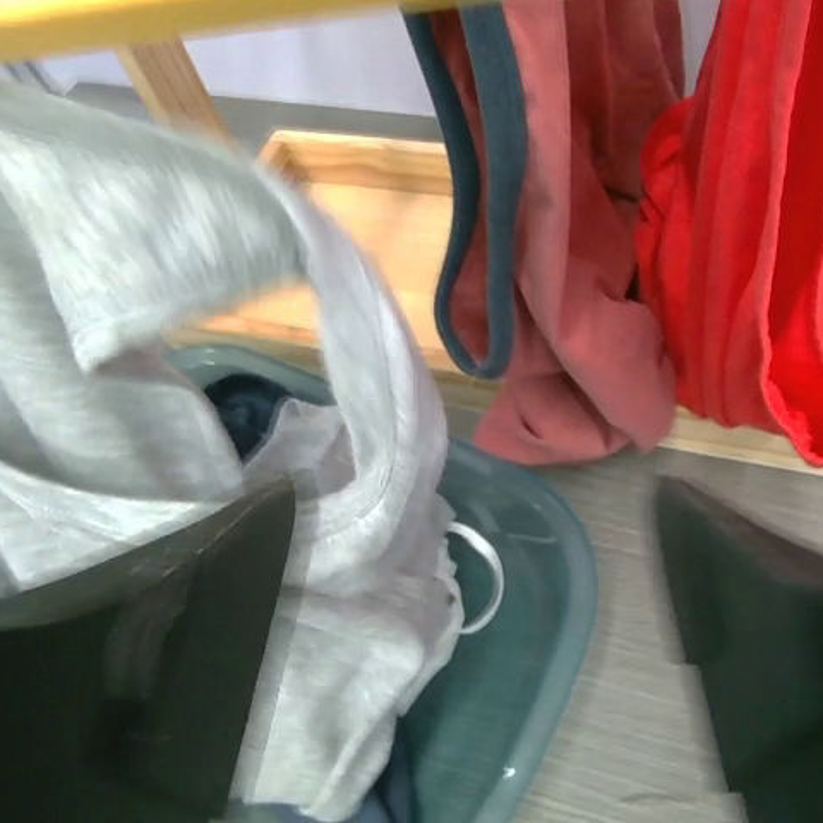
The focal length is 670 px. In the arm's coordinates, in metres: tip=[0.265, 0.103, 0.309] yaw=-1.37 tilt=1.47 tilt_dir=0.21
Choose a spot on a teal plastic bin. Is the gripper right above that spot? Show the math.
Teal plastic bin: at (482, 724)
Where the gripper would land: (536, 695)
Offset right in the image ≈ -0.035 m
Offset up in the image ≈ -0.002 m
Image right, in the arm's axes = (cos(yaw), sin(yaw)) = (cos(-1.37), sin(-1.37)) = (0.199, -0.980)
Image up, in the arm's axes = (-sin(yaw), cos(yaw)) = (0.980, 0.199)
Move = offset right · image right + offset up · image up = -0.035 · (0.199, -0.980) + (-0.002) · (0.980, 0.199) = (-0.009, 0.034) m
Target = tip + move = (0.265, 0.103) + (-0.009, 0.034) = (0.256, 0.137) m
Length of the move = √((-0.009)² + 0.034²) = 0.035 m
Lined up (within 0.02 m)? 0.035 ≥ 0.02, so no
